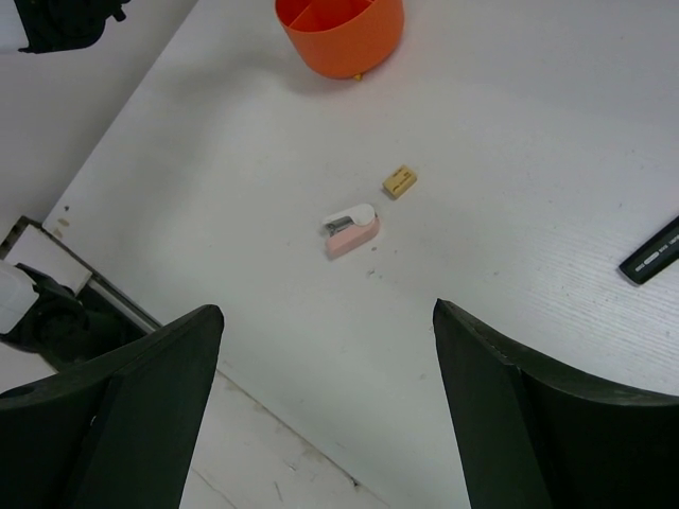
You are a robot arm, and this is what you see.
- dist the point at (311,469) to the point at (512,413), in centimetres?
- roughly 37.5 centimetres
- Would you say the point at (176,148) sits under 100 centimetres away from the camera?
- yes
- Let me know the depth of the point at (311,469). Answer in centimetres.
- roughly 40.6 centimetres
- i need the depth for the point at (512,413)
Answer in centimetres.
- roughly 8.0 centimetres
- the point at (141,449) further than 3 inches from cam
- yes
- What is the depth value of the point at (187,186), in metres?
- roughly 0.588 metres
